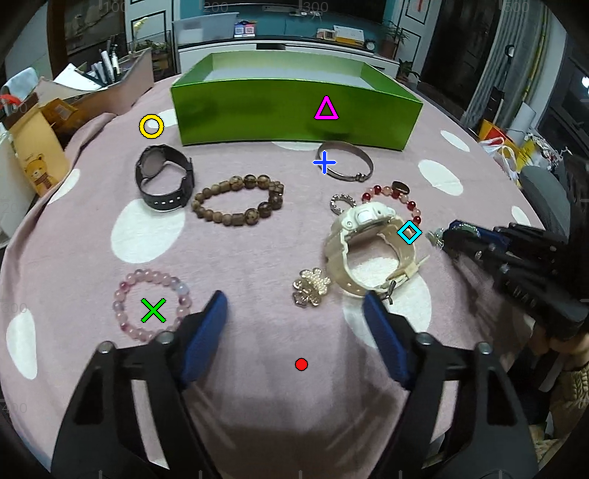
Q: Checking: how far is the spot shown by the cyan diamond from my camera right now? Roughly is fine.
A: 147 millimeters
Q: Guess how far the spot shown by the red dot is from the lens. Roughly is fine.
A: 114 millimeters
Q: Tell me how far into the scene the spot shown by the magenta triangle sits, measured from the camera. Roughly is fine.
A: 206 millimeters
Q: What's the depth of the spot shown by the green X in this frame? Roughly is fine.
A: 120 millimeters
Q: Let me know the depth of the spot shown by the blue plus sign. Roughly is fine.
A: 221 millimeters
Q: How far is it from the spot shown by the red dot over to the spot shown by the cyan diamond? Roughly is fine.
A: 114 millimeters
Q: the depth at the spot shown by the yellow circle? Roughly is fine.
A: 249 millimeters
